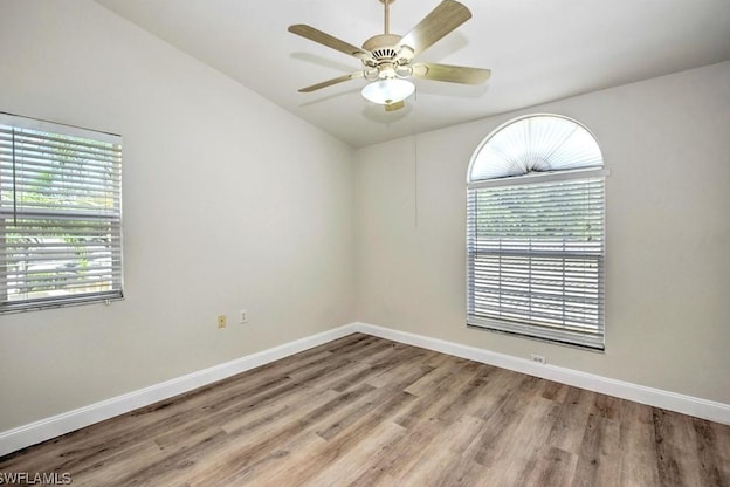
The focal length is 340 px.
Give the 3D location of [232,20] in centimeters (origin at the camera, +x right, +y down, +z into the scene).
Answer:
(-97, -162, 246)

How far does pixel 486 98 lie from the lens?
3.04m

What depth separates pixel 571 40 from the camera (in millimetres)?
2230

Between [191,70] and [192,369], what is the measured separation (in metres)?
2.60

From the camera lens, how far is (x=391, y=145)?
4181mm

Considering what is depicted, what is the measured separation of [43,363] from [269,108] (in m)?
2.79

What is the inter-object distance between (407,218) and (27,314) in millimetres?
3378

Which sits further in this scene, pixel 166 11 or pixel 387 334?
pixel 387 334

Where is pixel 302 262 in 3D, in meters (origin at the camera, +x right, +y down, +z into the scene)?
(-0.72, 0.22, 3.92)

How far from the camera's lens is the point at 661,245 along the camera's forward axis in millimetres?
2573

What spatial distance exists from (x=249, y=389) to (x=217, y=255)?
1224 mm

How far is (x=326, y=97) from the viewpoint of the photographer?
3326 millimetres

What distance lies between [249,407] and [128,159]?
213cm

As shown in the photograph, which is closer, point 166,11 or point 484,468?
point 484,468

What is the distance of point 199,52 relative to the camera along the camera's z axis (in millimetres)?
2867

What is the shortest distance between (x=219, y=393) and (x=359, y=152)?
10.5 ft

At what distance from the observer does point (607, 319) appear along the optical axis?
281 cm

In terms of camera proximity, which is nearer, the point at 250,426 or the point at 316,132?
the point at 250,426

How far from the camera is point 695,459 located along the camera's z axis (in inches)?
79.0

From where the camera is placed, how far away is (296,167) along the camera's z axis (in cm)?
382

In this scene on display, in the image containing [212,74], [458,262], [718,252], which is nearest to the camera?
[718,252]

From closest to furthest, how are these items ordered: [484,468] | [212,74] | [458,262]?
[484,468], [212,74], [458,262]

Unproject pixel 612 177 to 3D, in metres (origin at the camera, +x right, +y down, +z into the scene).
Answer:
(2.02, -0.54, 2.76)
